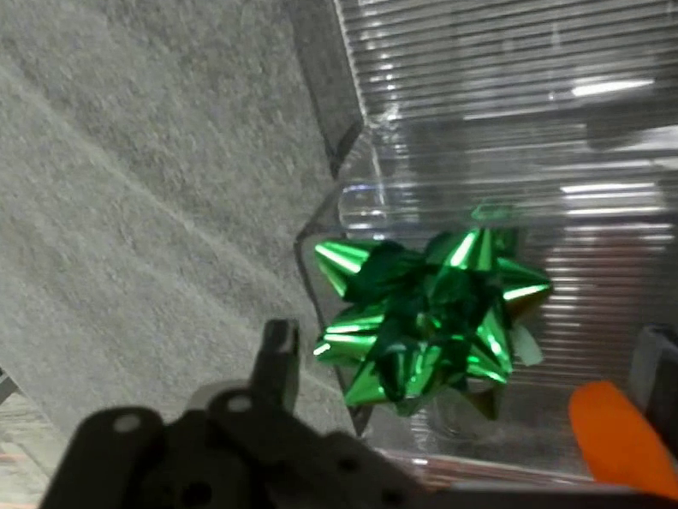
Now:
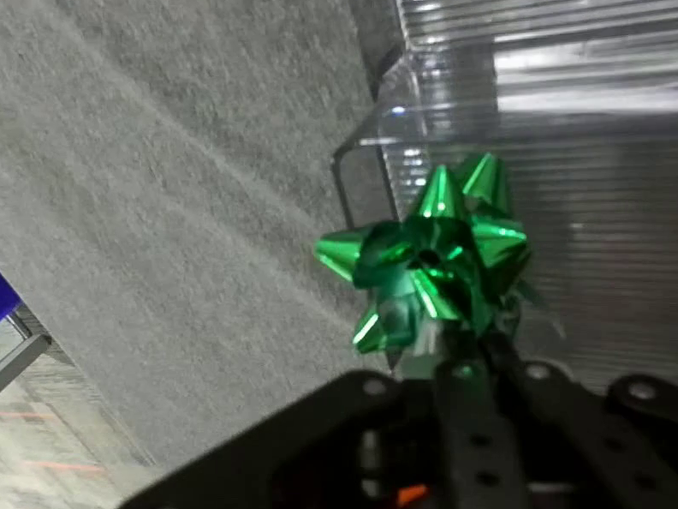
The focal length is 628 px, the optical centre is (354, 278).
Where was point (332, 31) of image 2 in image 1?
[294, 106]
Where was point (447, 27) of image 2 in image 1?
[404, 106]
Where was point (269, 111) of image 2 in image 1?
[235, 179]
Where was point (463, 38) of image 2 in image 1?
[420, 116]
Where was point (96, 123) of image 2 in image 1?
[65, 188]
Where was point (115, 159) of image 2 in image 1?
[85, 222]
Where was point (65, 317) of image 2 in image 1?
[35, 372]
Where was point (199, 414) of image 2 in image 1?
hidden
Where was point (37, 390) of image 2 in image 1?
[7, 430]
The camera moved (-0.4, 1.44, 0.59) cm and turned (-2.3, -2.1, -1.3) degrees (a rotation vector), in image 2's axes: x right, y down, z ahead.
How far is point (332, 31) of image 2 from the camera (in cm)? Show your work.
Same point in image 1: (294, 106)
Lens distortion: small
With the camera's turn undone = (294, 106) rotated by (2.3, 2.1, 1.3) degrees = (321, 78)
Disparity in y = 78 - 31 = 47 px
Pixels from centre = 78 - 278 = -200 px
Depth = (focal length * move down - pixels from centre * move ahead) / disparity = (628 * 1.44 - (-200) * 0.59) / 47 = (904.32 - (-118)) / 47 = 1022.32 / 47 = 21.8 cm
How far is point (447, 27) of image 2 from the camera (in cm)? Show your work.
Same point in image 1: (404, 106)
Lens distortion: small
With the camera's turn undone = (404, 106) rotated by (2.3, 2.1, 1.3) degrees = (432, 79)
Disparity in y = 79 - 27 = 52 px
Pixels from centre = 79 - 278 = -199 px
Depth = (focal length * move down - pixels from centre * move ahead) / disparity = (628 * 1.44 - (-199) * 0.59) / 52 = (904.32 - (-117.41)) / 52 = 1021.73 / 52 = 19.6 cm
